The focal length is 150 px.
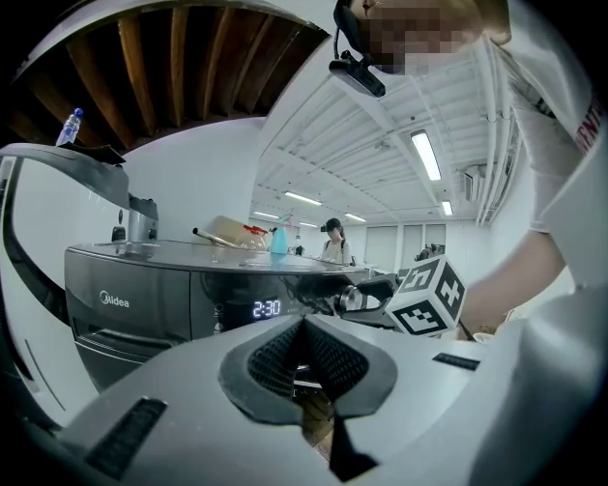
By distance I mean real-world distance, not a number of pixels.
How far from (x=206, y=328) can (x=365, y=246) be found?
530.1 cm

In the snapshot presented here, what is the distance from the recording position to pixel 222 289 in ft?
0.530

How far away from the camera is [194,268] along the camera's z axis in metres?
0.146

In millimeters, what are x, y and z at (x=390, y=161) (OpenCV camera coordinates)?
(1574, -1474, 2220)

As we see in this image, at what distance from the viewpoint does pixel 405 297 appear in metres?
0.143

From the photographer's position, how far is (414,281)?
0.499ft

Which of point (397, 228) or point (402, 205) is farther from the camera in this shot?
point (397, 228)

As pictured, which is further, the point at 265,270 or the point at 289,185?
the point at 289,185

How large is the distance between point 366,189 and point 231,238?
3460 millimetres

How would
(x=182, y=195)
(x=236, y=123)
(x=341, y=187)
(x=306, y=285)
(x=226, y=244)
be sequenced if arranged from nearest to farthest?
(x=306, y=285) < (x=226, y=244) < (x=182, y=195) < (x=236, y=123) < (x=341, y=187)

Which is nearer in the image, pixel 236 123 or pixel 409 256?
pixel 236 123

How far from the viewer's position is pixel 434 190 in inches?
104.17

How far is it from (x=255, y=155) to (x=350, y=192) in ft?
8.820

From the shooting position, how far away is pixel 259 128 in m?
1.577

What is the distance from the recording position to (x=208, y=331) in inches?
5.86

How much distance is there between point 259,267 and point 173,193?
5.175 ft

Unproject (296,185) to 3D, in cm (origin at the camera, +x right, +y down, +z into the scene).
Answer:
(-21.1, -156.0, 382.9)

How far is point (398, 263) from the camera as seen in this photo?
166.93 inches

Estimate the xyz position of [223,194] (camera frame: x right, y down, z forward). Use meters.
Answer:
(-0.888, -0.537, 1.459)

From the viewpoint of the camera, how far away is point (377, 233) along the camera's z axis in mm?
4788

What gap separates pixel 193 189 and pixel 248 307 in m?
1.606

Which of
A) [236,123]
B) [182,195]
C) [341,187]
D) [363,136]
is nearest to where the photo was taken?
[182,195]

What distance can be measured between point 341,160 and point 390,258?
3.545 metres
